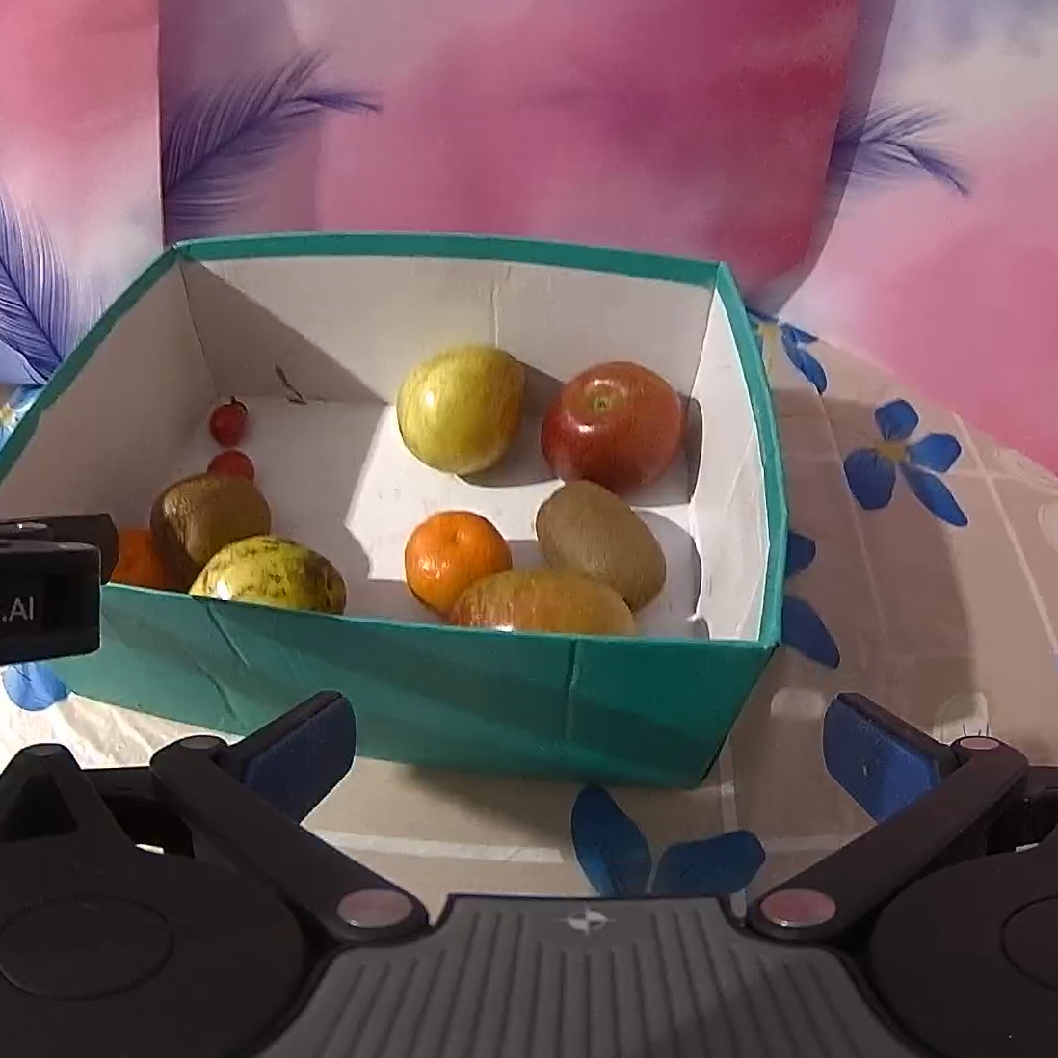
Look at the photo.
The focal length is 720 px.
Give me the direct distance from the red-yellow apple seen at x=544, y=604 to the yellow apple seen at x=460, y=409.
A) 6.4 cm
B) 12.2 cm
B)
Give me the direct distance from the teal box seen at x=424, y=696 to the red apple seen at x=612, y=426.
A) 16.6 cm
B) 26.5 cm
A)
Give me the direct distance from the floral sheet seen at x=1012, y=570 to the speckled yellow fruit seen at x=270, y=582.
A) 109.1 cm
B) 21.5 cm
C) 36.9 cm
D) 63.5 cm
C)
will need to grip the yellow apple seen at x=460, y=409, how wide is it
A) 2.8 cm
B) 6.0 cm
B)
